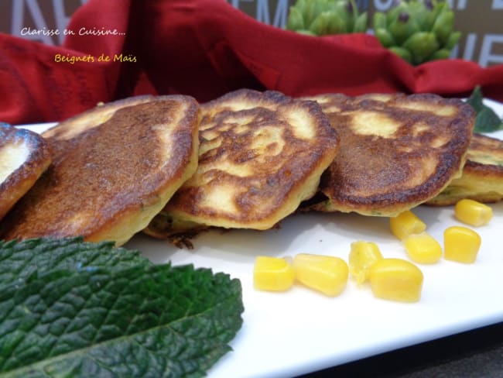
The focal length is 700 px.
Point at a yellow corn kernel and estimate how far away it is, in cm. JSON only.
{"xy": [321, 273], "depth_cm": 13.4}
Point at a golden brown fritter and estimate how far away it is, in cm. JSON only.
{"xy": [252, 162], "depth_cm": 15.8}
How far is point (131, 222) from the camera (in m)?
0.142
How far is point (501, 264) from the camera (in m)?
0.141
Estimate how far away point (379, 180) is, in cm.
15.5
